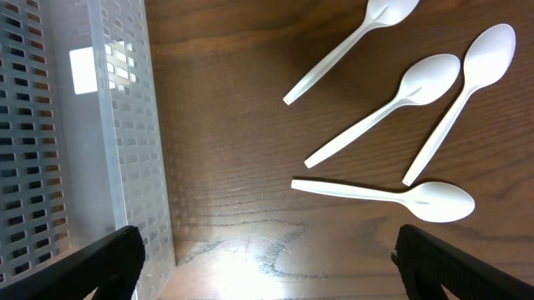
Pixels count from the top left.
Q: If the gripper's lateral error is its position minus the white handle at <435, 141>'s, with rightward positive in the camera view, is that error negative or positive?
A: negative
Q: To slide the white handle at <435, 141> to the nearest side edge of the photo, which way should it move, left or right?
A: right
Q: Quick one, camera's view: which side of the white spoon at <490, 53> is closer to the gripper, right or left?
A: left
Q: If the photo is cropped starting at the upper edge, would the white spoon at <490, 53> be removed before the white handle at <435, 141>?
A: yes
